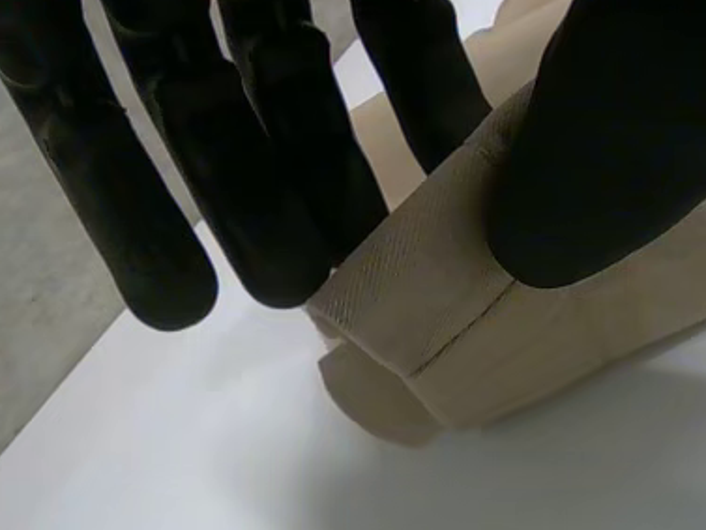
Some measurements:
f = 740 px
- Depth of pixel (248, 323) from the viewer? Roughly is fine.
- 32 centimeters.
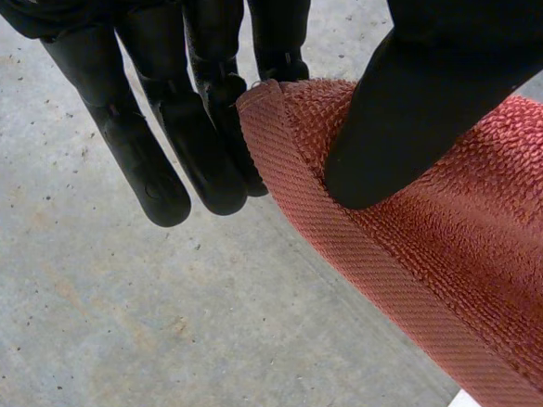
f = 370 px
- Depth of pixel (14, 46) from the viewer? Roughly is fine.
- 74 centimeters.
